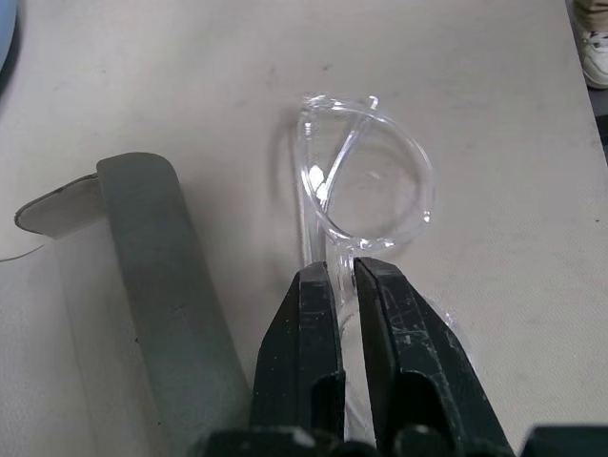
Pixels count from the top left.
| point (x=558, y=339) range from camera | 11.6 centimetres |
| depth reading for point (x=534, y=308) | 11.9 centimetres |
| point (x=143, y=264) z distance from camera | 10.7 centimetres |
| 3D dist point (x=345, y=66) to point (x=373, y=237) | 7.1 centimetres |
